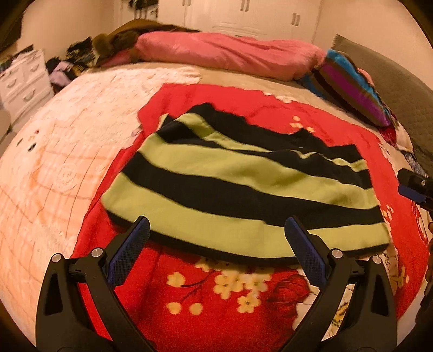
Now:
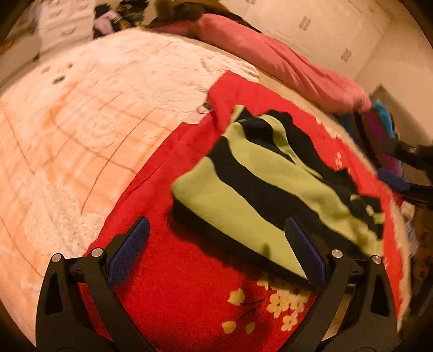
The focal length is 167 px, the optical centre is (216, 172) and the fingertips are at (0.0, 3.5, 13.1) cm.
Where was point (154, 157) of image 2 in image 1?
[102, 184]
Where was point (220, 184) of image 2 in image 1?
[135, 189]
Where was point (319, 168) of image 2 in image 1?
[257, 141]
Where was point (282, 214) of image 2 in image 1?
[207, 198]
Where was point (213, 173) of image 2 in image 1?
[127, 183]
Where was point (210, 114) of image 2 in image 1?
[141, 133]
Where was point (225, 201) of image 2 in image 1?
[143, 201]
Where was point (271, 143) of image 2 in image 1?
[194, 137]
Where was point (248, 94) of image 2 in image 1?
[178, 99]
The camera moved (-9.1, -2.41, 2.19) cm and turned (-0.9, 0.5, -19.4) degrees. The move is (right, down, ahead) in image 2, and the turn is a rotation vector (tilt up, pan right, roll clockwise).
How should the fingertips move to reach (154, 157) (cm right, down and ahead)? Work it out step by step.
Same point in image 1: (102, 184)
Lens distortion: too large to triangulate
Estimated depth ≈ 16.8 cm
Right of the camera ≈ -6.5 cm
Down from the camera ≈ -1.5 cm
Offset = (right, down, depth) − fingertips = (-6.5, -1.5, 16.8) − (0.0, 3.5, 13.1) = (-6.5, -5.0, 3.7) cm
Is that point where the fingertips would close? no
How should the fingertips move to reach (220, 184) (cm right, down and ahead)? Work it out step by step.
Same point in image 1: (135, 189)
Lens distortion: too large to triangulate
Estimated depth ≈ 14.1 cm
Right of the camera = (x − centre x) × depth ÷ focal length = (220 − 216) × 14.1 ÷ 167 = 0.3 cm
Down from the camera = (y − centre y) × depth ÷ focal length = (184 − 172) × 14.1 ÷ 167 = 1.0 cm
Offset = (right, down, depth) − fingertips = (0.3, 1.0, 14.1) − (0.0, 3.5, 13.1) = (0.3, -2.5, 1.0) cm
Is that point where the fingertips would close? no
